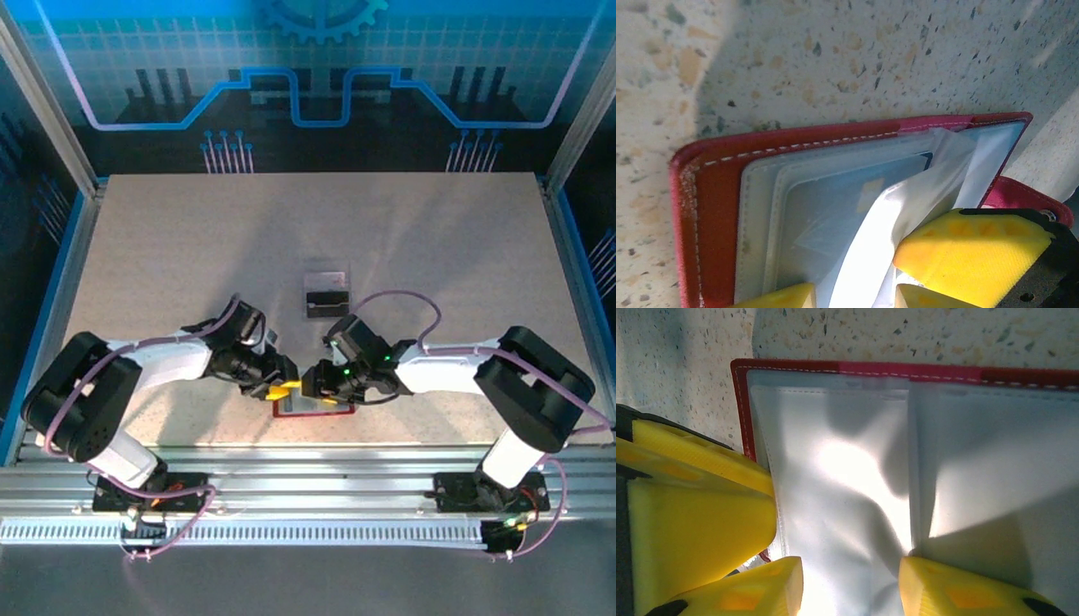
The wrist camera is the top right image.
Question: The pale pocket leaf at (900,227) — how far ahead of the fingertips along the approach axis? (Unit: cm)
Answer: 3.7

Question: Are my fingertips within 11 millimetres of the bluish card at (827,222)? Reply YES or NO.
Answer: NO

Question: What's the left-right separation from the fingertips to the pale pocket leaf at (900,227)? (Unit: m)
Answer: right 0.019

